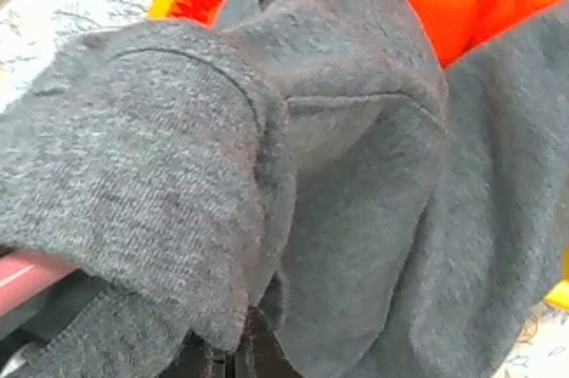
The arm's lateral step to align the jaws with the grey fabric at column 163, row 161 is 1 centimeter left.
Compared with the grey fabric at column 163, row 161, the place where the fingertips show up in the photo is lower.
